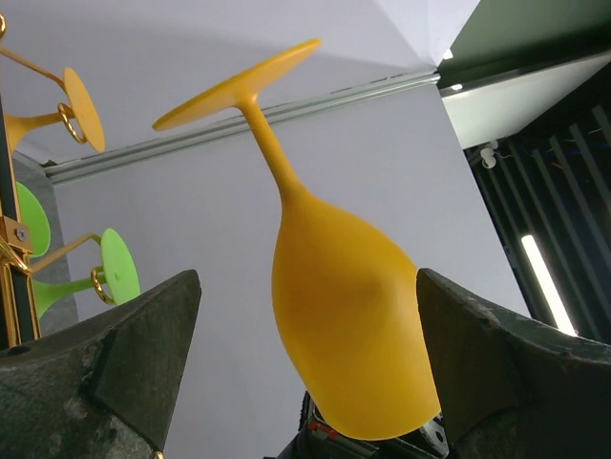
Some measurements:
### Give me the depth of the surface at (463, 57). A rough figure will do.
Maybe 135 cm.

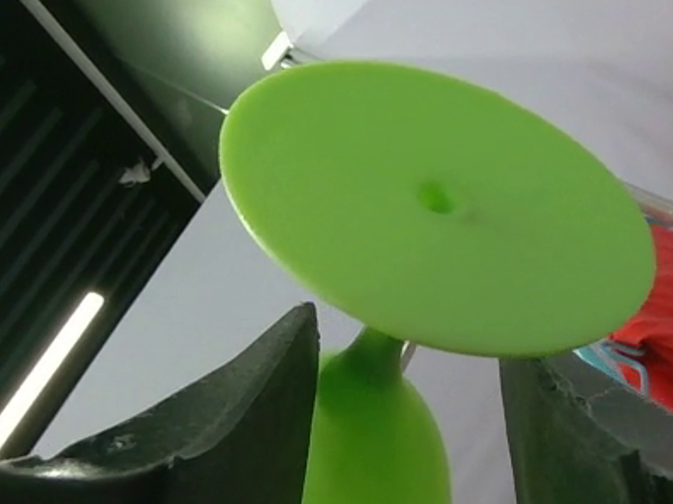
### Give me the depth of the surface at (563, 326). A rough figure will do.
Maybe 9 cm.

